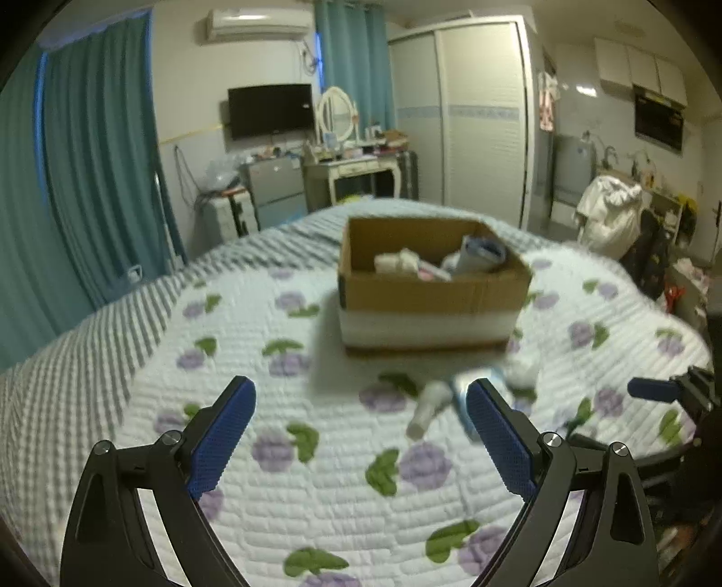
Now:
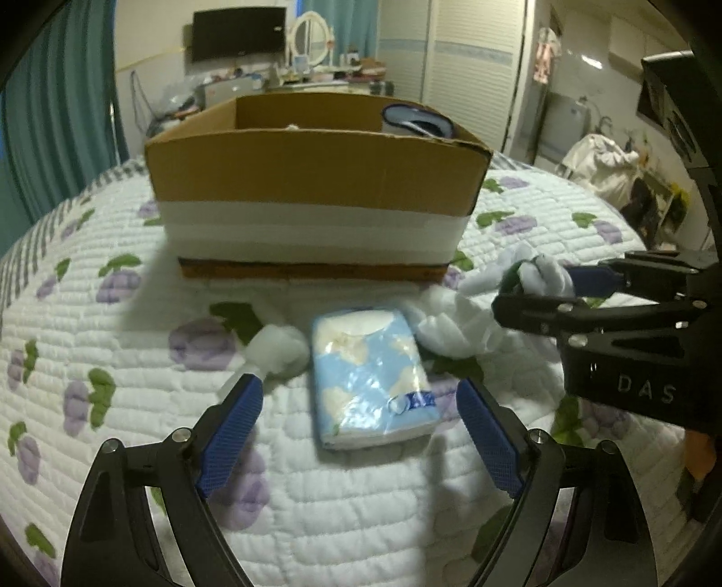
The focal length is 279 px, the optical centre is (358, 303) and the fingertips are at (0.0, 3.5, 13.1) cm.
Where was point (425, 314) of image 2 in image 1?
[506, 368]
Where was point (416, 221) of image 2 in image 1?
[494, 319]
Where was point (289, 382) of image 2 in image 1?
[444, 410]
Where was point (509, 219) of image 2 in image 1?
[541, 298]
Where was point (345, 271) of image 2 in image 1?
[453, 348]
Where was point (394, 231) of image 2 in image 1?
[481, 325]
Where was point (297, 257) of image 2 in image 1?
[430, 343]
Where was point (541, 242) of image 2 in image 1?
[563, 311]
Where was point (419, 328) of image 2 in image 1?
[504, 375]
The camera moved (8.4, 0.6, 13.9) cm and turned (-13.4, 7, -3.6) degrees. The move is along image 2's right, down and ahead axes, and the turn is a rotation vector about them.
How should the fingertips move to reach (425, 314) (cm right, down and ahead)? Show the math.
Same point in image 1: (506, 368)
Lens distortion: too large to triangulate
Depth by eye ~ 15.2 cm
Right of the camera = (x - centre x) * depth / focal length = (425 - 358) * 15.2 / 279 = 3.7 cm
Down from the camera = (y - centre y) * depth / focal length = (314 - 303) * 15.2 / 279 = 0.6 cm
Offset = (right, down, depth) - fingertips = (3.7, 0.6, 15.2) - (0.0, 3.5, 13.1) = (3.7, -2.9, 2.1) cm
Between the fingers? no
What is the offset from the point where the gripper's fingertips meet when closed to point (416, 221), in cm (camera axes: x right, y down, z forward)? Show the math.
Same point in image 1: (494, 319)
Lens distortion: too large to triangulate
Depth by eye ~ 16.5 cm
Right of the camera ~ 3.6 cm
Down from the camera ~ -5.1 cm
Offset = (right, down, depth) - fingertips = (3.6, -5.1, 16.5) - (0.0, 3.5, 13.1) = (3.6, -8.6, 3.4) cm
Between the fingers? no
